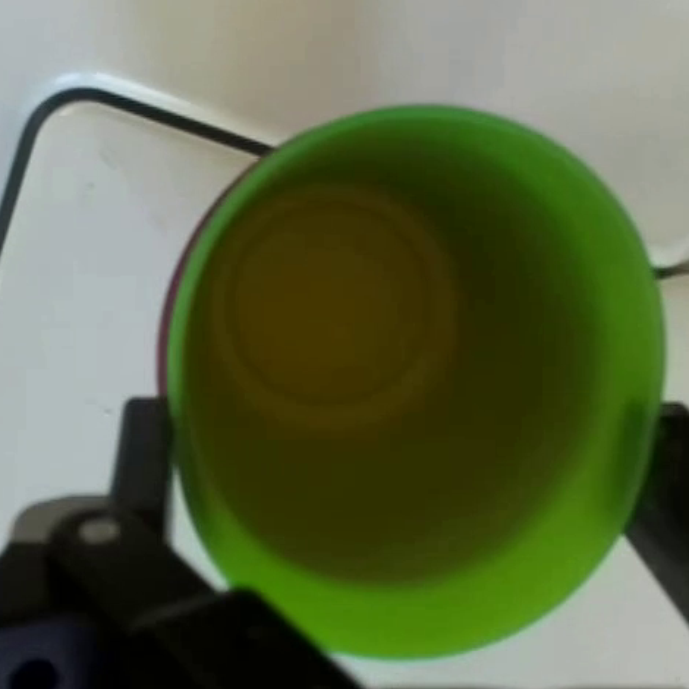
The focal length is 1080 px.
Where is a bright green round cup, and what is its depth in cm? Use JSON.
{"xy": [415, 336], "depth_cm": 24.4}
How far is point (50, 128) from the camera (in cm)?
26.6
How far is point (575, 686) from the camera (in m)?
0.32
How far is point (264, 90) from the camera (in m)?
0.27
